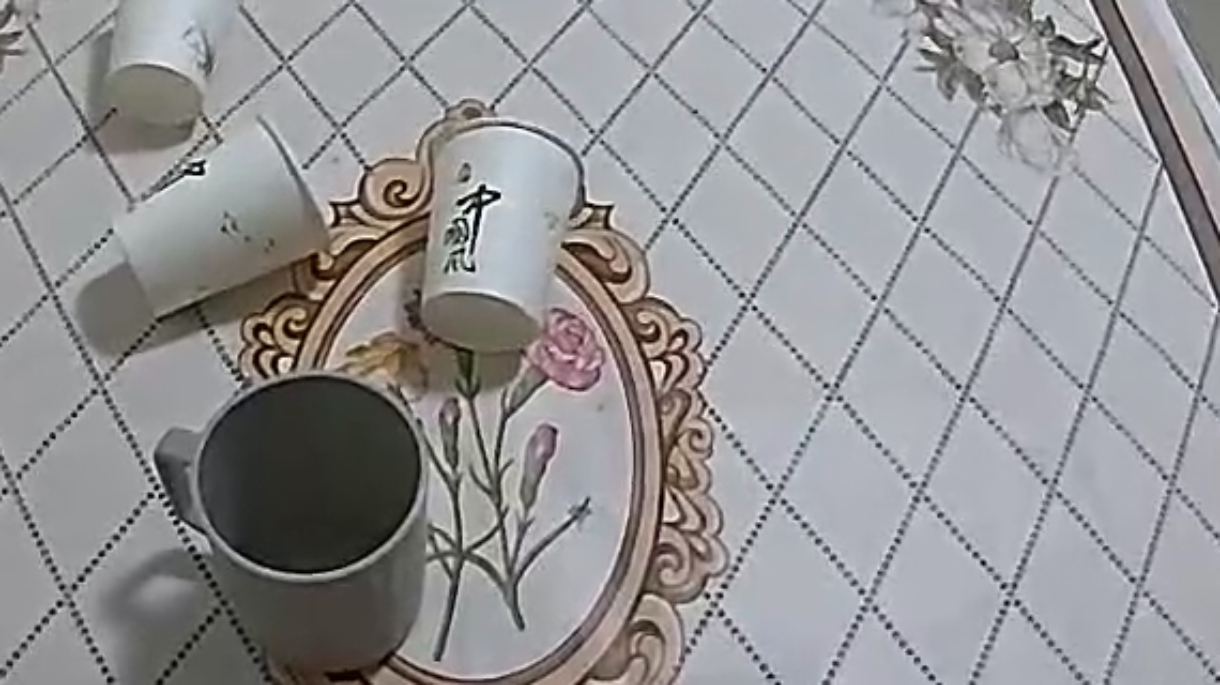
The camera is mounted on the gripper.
A pointer held at the grey mug near (296, 493) should indicate the white paper cup near (510, 183). Which way in the image does it aim horizontally, left or right?
Right.
Suppose the picture is mirrored top-to-bottom. Is the grey mug near (296, 493) then to the left or right of the white paper cup near (510, 183)?
Left.
